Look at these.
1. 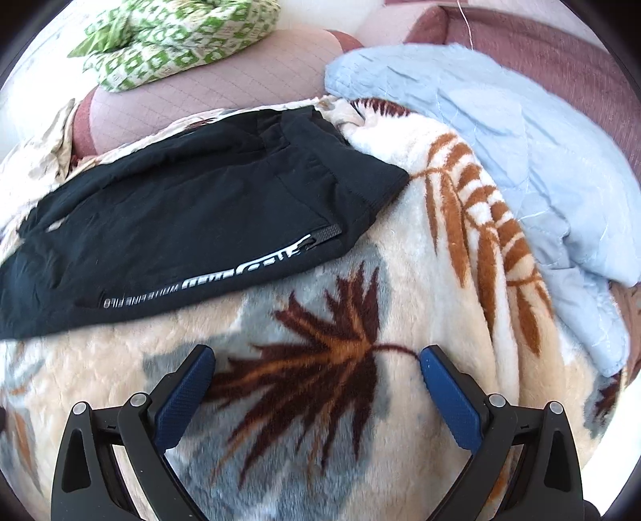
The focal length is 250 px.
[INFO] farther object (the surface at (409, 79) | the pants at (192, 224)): The surface at (409, 79)
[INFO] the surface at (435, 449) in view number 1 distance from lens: 7.6 centimeters
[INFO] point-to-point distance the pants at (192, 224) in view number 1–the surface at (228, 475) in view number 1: 15.5 centimeters
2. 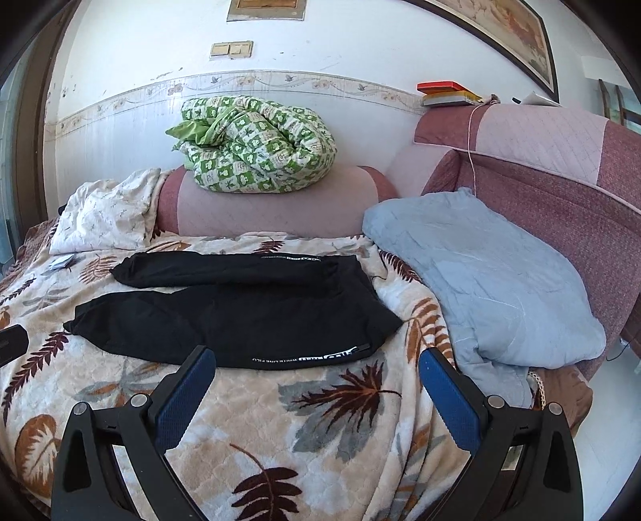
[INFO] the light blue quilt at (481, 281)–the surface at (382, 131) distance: 85.7 centimeters
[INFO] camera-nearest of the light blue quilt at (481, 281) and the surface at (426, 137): The light blue quilt at (481, 281)
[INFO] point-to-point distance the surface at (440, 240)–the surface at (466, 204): 26.8 centimeters
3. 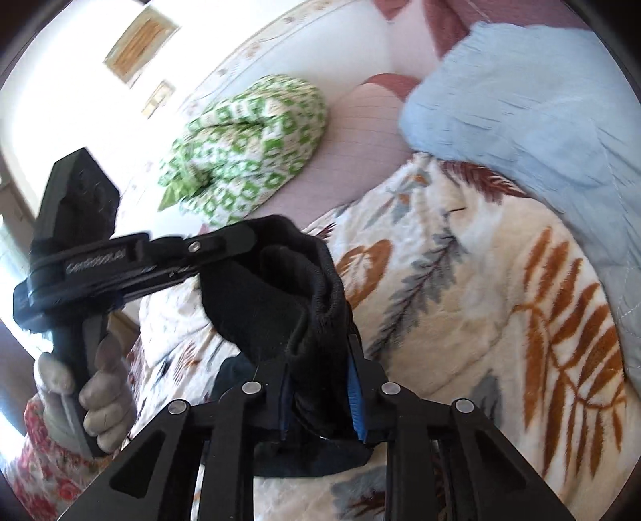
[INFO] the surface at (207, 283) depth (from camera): 14.2 centimeters
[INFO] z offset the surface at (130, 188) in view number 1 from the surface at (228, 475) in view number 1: 12.2 centimeters
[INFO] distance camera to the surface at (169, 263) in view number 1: 13.4 centimeters
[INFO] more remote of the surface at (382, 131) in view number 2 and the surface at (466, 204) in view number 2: The surface at (382, 131) in view number 2
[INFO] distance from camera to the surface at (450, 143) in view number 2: 68.6 centimeters
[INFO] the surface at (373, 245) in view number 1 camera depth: 14.9 centimeters
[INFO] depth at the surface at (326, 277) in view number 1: 13.4 centimeters
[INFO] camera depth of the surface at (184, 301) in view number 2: 36.6 centimeters
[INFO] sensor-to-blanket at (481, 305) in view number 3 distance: 17.9 centimeters
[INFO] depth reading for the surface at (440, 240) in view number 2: 44.1 centimeters
